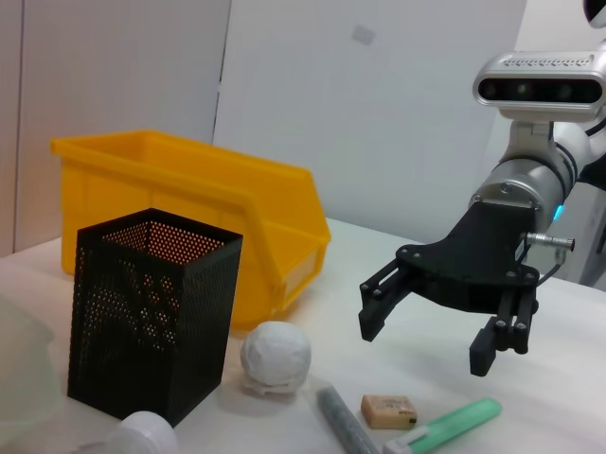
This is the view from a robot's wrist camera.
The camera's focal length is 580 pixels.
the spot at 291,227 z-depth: 56.8 cm.
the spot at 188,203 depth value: 45.3 cm.
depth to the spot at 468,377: 47.8 cm.
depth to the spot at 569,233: 242.2 cm.
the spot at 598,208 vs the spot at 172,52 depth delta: 131.3 cm.
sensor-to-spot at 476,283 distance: 34.3 cm.
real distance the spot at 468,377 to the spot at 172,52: 51.7 cm.
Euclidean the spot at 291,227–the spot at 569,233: 217.6 cm.
